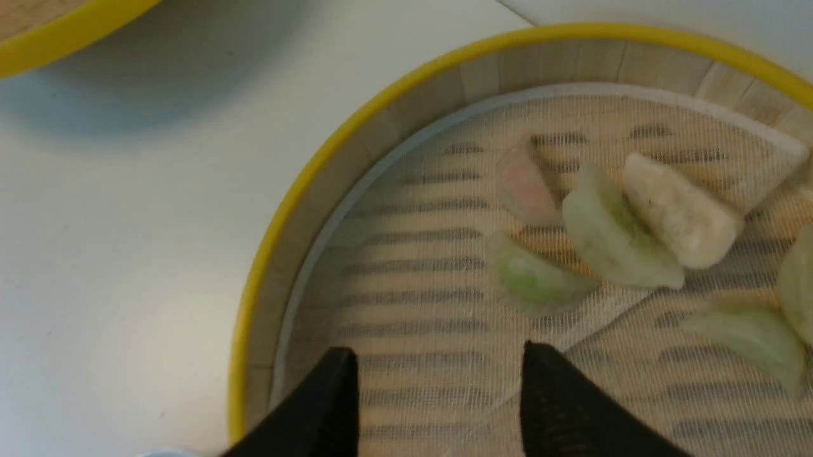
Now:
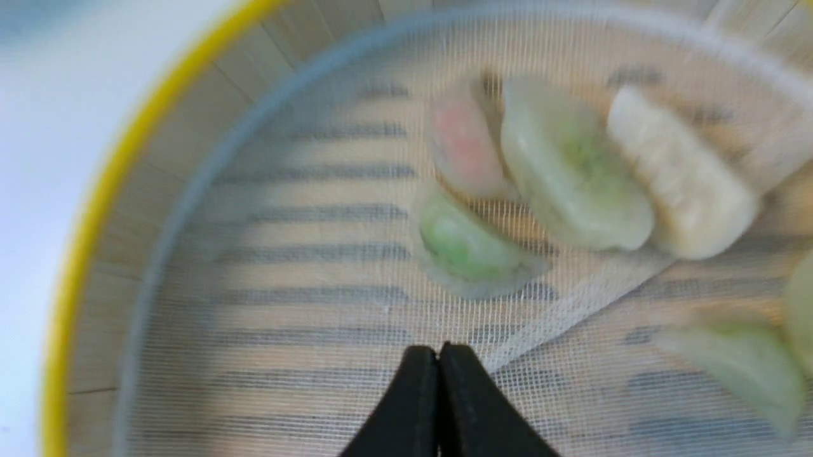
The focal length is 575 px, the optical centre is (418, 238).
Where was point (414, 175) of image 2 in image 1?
[487, 207]
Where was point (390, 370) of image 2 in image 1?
[478, 358]
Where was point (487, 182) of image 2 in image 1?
[543, 215]
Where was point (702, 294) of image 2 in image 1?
[714, 287]
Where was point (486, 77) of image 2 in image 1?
[541, 137]
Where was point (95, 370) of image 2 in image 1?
[261, 352]
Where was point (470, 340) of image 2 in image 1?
[538, 333]
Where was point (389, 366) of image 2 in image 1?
[477, 355]
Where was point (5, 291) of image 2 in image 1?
[164, 316]
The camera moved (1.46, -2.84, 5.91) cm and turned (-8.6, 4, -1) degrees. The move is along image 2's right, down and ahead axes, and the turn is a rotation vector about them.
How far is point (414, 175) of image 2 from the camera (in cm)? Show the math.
Match in image 1: (487, 207)
Lens distortion: small
Corrected for the turn = (487, 207) rotated by (8.6, -4, 1) degrees = (449, 120)
Shift in y = 120 - 175 = -55 px
Pixels from centre = 120 - 238 = -118 px
Depth = (focal length · move down - pixels from centre · move ahead) / shift = (575 · (-2.84) - (-118) · 5.91) / (-55) = (-1633 - (-697.38)) / (-55) = -935.62 / (-55) = 17.0 cm
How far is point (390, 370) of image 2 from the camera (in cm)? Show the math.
Match in image 1: (478, 358)
Lens distortion: small
Corrected for the turn = (478, 358) rotated by (8.6, -4, 1) degrees = (435, 270)
Shift in y = 270 - 370 = -100 px
Pixels from centre = 270 - 238 = 32 px
Depth = (focal length · move down - pixels from centre · move ahead) / shift = (575 · (-2.84) - 32 · 5.91) / (-100) = (-1633 - 189.12) / (-100) = -1822.12 / (-100) = 18.2 cm
